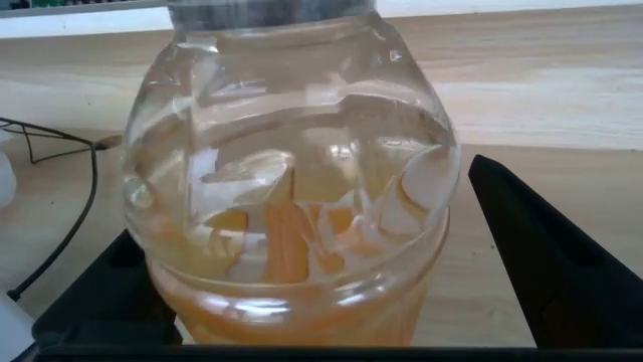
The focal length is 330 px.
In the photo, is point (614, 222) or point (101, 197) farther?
point (101, 197)

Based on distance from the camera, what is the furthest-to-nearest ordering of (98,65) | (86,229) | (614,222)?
(98,65)
(86,229)
(614,222)

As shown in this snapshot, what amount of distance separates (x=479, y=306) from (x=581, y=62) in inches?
8.69

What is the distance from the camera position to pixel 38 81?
0.472 m

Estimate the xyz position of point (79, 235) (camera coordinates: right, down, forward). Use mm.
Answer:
(-207, 48, 286)

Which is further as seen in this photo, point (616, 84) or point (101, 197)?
point (101, 197)

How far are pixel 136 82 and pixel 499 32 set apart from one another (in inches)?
16.21

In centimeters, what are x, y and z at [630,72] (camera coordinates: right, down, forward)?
(25.0, -8.6, 26.2)

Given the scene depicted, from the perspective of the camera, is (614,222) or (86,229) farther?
(86,229)

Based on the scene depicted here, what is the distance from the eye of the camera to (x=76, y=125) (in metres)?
0.500

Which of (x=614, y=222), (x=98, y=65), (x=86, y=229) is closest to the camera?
(x=614, y=222)

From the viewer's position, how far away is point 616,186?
0.266 metres

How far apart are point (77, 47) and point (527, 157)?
20.89 inches

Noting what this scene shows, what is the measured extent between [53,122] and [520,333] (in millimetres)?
643

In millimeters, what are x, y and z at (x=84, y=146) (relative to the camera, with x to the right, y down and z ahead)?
(-322, -47, 454)

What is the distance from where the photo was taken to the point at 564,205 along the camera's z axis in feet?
0.833

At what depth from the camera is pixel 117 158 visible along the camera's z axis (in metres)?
0.407

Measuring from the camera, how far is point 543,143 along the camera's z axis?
31.2cm

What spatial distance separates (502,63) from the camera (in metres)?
0.282

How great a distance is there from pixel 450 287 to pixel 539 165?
0.566ft

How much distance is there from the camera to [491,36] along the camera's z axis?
0.895ft

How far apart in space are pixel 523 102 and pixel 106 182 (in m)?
0.428

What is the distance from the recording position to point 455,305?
0.194m
